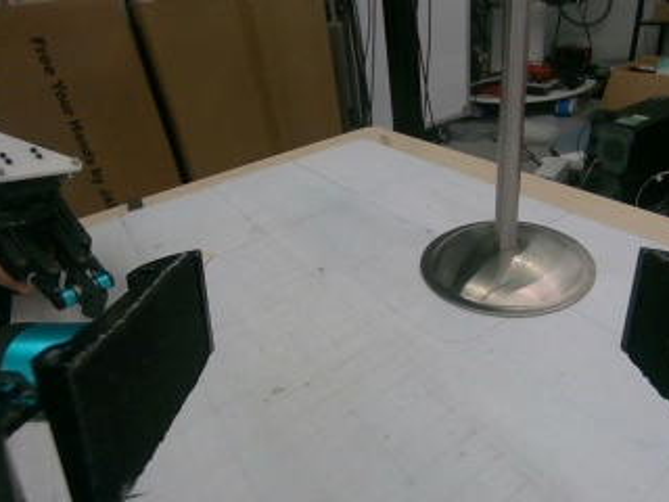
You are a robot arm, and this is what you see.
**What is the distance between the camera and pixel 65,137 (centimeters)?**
Its depth is about 165.6 centimeters.

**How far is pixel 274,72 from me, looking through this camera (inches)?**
The depth is 75.1 inches.

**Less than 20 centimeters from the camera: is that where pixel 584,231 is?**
no

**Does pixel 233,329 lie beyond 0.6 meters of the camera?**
no

